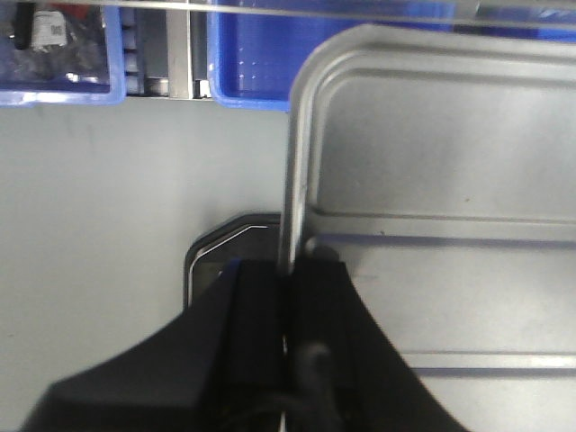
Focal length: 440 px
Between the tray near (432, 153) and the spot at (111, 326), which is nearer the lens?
Between the spot at (111, 326) and the tray near (432, 153), the lens is nearest to the tray near (432, 153).
